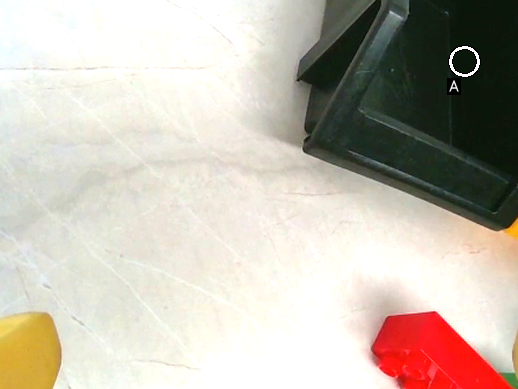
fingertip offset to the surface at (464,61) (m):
right: 0.117, up: 0.005 and forward: 0.226
